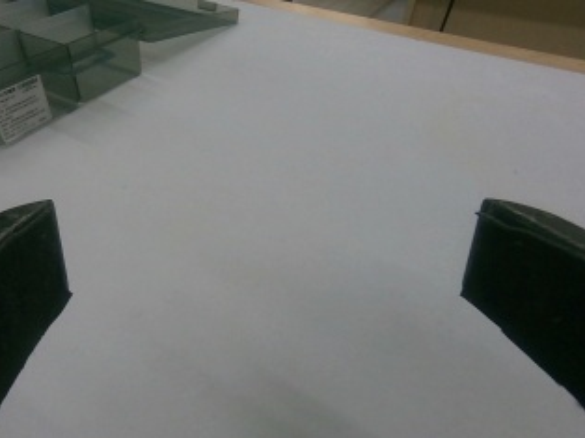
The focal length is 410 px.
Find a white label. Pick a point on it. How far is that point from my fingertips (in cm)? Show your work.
Where the fingertips would meet: pixel (267, 247), depth ~ 11.2 cm
White label: pixel (17, 103), depth ~ 22.8 cm
Forward = object depth - fingertip depth = 22.8 - 11.2 = 11.6 cm
Right of the fingertips ~ -13.2 cm
Down from the fingertips ~ -7.4 cm
Total distance = sqrt(forward**2 + right**2 + down**2) = sqrt(11.6**2 + (-13.2)**2 + (-7.4)**2) = 19.1 cm
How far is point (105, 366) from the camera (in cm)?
14.3
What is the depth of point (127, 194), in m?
0.21
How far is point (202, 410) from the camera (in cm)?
13.2
